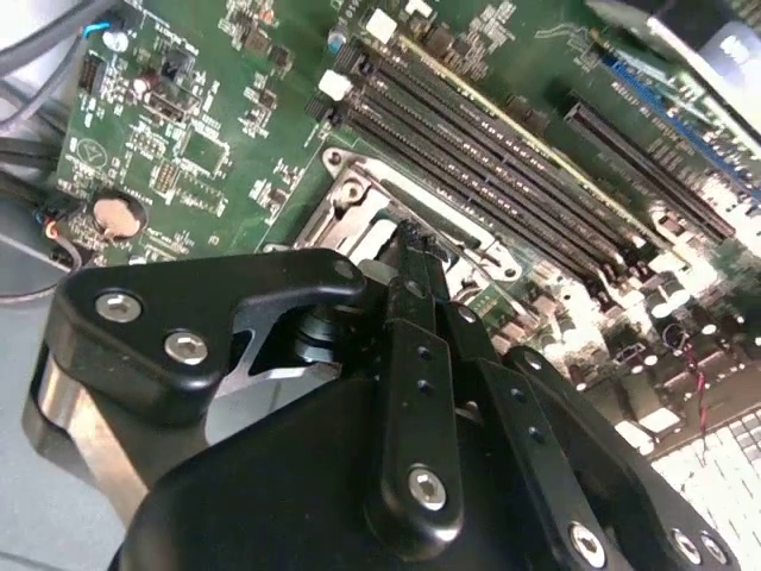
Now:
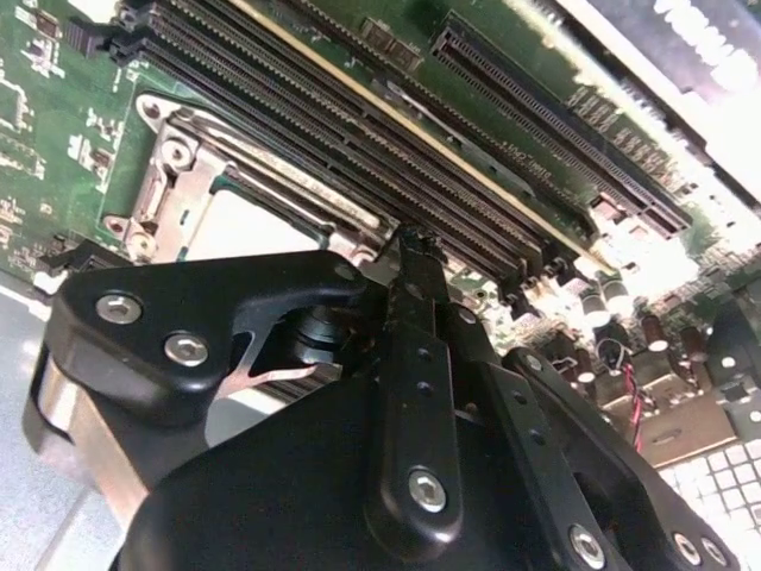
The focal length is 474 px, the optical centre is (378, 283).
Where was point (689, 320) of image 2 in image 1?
[727, 309]
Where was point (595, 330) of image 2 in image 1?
[657, 320]
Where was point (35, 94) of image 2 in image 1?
[237, 150]
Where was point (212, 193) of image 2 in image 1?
[372, 223]
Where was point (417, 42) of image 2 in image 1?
[545, 110]
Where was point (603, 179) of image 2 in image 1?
[674, 201]
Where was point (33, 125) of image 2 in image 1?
[228, 173]
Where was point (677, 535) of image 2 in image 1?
on the gripper
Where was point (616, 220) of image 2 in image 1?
[677, 233]
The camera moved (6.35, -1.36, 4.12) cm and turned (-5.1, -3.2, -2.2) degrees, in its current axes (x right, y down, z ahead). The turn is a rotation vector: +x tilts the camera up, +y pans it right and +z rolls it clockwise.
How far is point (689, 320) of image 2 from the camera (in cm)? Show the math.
In image 1: (727, 309)
Lens distortion: small
Without the rotation = (727, 309) rotated by (5.1, 3.2, 2.2) degrees = (768, 281)
Disparity in x = 768 - 689 = 79 px
Pixels from centre = 768 - 378 = 390 px
Depth = (focal length · move right - pixels from centre · move ahead) / disparity = (474 · 6.35 - 390 · 4.12) / 79 = (3009.9 - 1606.8) / 79 = 1403.1 / 79 = 17.8 cm
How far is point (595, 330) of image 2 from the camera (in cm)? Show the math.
In image 1: (657, 320)
Lens distortion: small
Without the rotation = (657, 320) rotated by (5.1, 3.2, 2.2) degrees = (692, 290)
Disparity in x = 692 - 595 = 97 px
Pixels from centre = 692 - 378 = 314 px
Depth = (focal length · move right - pixels from centre · move ahead) / disparity = (474 · 6.35 - 314 · 4.12) / 97 = (3009.9 - 1293.68) / 97 = 1716.22 / 97 = 17.7 cm
